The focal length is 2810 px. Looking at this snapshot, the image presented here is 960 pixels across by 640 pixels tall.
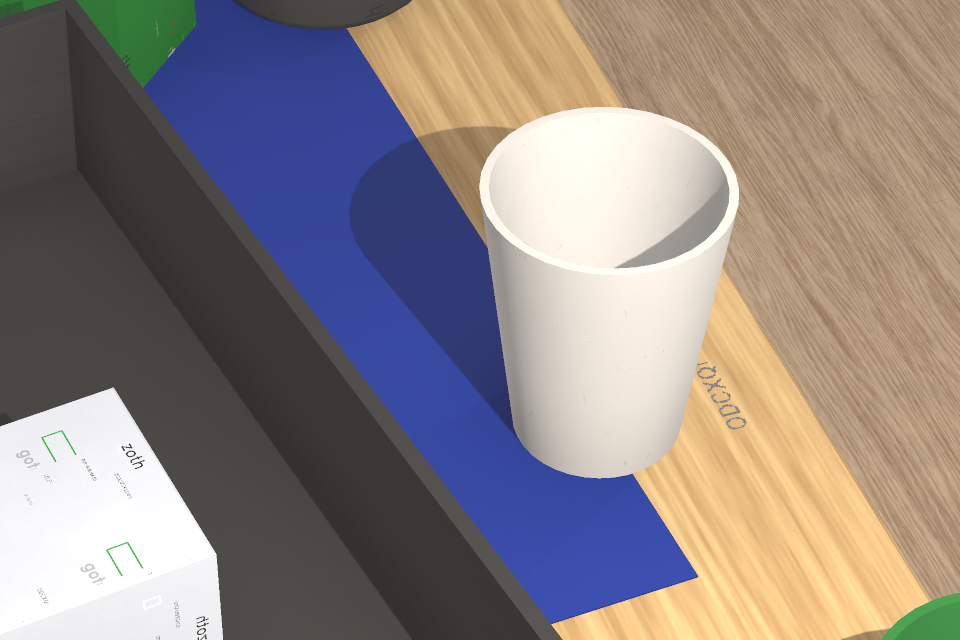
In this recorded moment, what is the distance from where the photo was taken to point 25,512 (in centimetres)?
80.7

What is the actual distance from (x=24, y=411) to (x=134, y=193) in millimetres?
93

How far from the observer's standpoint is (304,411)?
0.894 m

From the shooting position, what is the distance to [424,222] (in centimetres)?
101.6

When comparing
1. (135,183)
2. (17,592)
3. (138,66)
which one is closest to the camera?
(17,592)

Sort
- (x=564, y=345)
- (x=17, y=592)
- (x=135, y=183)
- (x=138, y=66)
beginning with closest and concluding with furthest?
1. (x=17, y=592)
2. (x=564, y=345)
3. (x=135, y=183)
4. (x=138, y=66)

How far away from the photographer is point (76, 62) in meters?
0.993

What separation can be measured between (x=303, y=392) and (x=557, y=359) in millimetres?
81

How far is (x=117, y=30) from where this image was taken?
1.036 metres

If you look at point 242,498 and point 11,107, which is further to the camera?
point 11,107

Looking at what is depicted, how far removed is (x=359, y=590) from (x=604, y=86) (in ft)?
0.899

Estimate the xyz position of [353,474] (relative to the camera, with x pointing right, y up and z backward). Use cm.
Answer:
(-3.9, -4.8, -87.2)

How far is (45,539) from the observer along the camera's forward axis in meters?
0.799

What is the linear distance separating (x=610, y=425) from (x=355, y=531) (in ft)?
0.291

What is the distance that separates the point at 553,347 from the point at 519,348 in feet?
0.058

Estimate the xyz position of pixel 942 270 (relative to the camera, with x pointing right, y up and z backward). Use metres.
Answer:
(0.345, 0.037, -2.101)

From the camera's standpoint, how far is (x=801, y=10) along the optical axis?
7.663 feet

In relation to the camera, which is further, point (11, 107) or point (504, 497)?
point (11, 107)

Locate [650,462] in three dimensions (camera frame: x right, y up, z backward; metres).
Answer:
(0.056, -0.047, -0.926)

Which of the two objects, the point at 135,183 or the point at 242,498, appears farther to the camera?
the point at 135,183

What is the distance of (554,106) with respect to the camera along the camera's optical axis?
1.066m

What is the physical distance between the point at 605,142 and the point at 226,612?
19.3 cm

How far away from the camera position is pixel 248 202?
1023 mm
